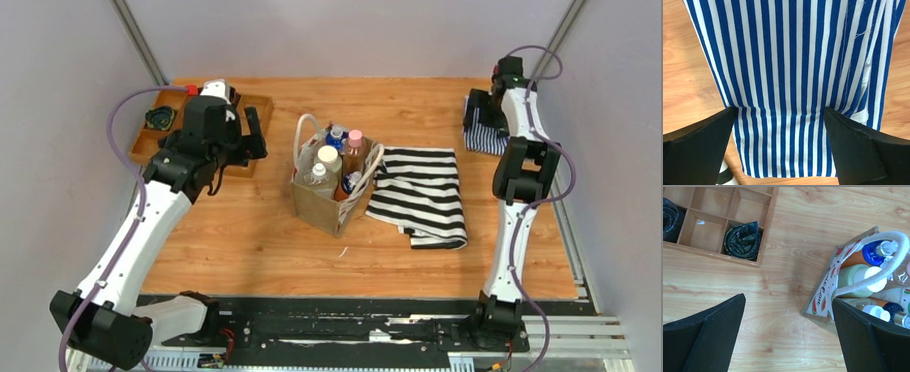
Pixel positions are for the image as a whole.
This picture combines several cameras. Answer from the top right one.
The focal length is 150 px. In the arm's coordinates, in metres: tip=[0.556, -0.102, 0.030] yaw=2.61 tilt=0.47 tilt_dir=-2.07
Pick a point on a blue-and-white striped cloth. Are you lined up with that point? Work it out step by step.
Blue-and-white striped cloth: pixel (790, 76)
Where the gripper would land: (778, 111)
Gap right in the picture ~ 0.010 m
Gap up in the picture ~ 0.037 m
Picture right, in the arm's axes = (cos(yaw), sin(yaw)) = (cos(2.61), sin(2.61)) = (-0.862, 0.507)
Picture up, in the arm's axes = (-sin(yaw), cos(yaw)) = (-0.507, -0.862)
Move = gap right * picture right + gap up * picture up = 0.010 * (-0.862, 0.507) + 0.037 * (-0.507, -0.862) = (-0.027, -0.027) m
New position = tip + move = (0.556, -0.102) + (-0.027, -0.027) = (0.529, -0.129) m
Length of the move = sqrt((-0.027)**2 + (-0.027)**2) = 0.038 m
Lined up (within 0.02 m)? 0.038 >= 0.02, so no
